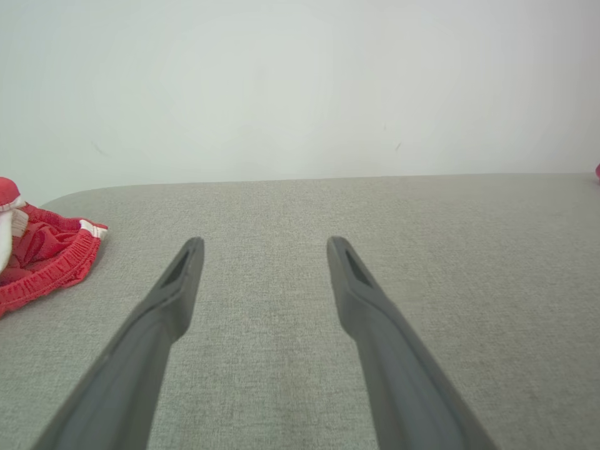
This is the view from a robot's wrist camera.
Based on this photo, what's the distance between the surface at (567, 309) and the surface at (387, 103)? about 44.6 cm
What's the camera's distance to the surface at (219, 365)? about 18.5 cm
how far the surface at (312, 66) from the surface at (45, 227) about 47.1 cm
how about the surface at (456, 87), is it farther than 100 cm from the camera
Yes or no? no
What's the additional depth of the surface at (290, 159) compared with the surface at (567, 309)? about 36.5 cm
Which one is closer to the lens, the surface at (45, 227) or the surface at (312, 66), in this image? the surface at (45, 227)
